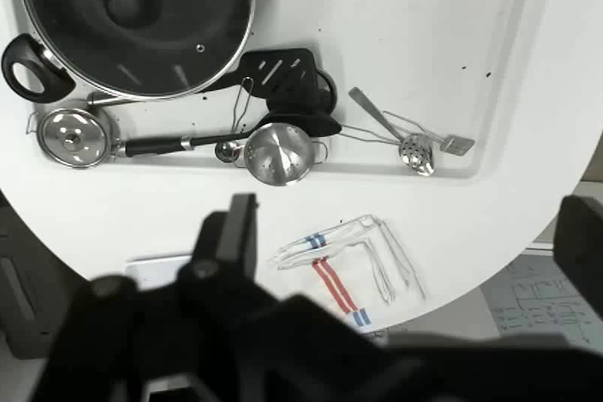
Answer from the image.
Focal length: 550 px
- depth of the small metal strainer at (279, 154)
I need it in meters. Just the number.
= 0.730
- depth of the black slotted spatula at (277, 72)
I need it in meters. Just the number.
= 0.699
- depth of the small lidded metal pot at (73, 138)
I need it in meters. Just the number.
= 0.748
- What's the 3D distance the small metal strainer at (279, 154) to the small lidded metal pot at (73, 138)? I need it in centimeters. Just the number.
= 28.3
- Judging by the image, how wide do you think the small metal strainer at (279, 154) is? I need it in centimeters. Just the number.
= 9.7
